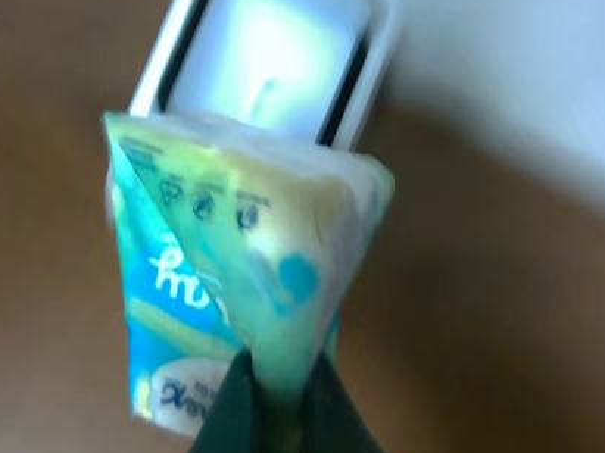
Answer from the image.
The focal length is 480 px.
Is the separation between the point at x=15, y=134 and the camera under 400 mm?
Yes

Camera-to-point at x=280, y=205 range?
Approx. 74 mm

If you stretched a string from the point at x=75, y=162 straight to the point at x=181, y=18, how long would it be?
Approx. 97 mm

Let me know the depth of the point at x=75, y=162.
Approx. 239 mm

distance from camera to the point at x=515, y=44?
Approx. 255 mm

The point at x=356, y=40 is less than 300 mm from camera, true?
Yes

